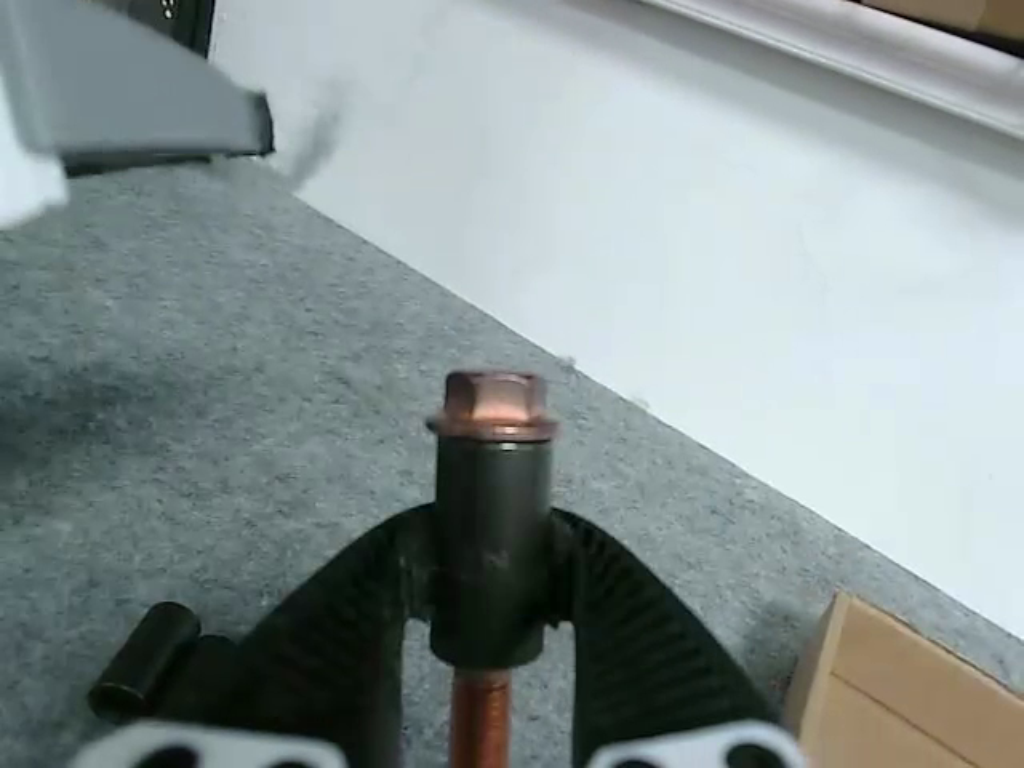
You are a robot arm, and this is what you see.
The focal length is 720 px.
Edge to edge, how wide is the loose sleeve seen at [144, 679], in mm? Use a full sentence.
To fit around the loose sleeve seen at [144, 679], the fingers should spread 17mm.

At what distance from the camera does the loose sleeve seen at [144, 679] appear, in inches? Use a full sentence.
The camera is separated from the loose sleeve seen at [144, 679] by 8.5in.

